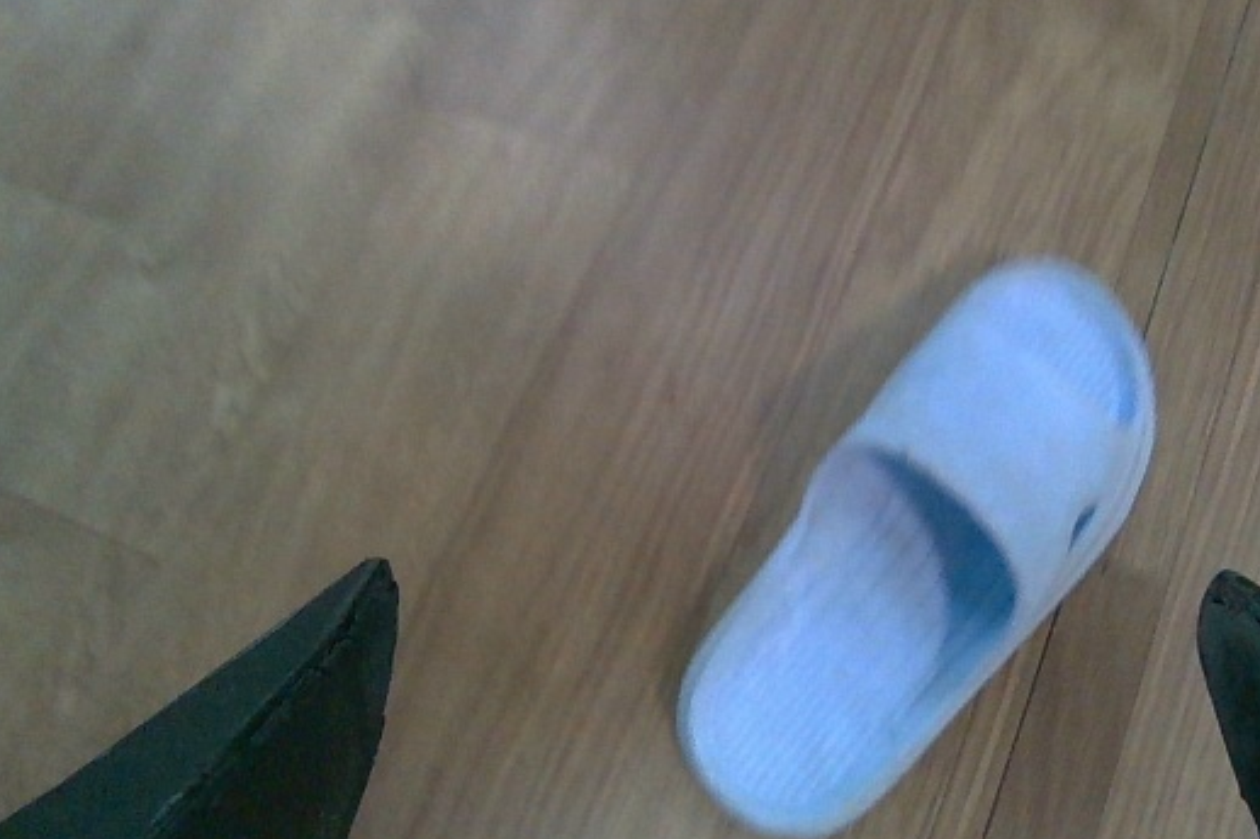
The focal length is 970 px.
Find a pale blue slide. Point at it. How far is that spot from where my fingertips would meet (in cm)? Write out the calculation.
Where the fingertips would meet: pixel (796, 596), depth ≈ 10.0 cm
Pale blue slide: pixel (988, 475), depth ≈ 34.9 cm
Forward = object depth - fingertip depth = 34.9 - 10.0 = 24.9 cm
Right of the fingertips ≈ 8.9 cm
Down from the fingertips ≈ 1.2 cm
Total distance = √(forward² + right² + down²) = √(24.9² + 8.9² + 1.2²) = 26.5 cm
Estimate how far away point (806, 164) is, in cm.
48.1
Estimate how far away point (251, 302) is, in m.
0.515
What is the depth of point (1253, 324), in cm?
42.3
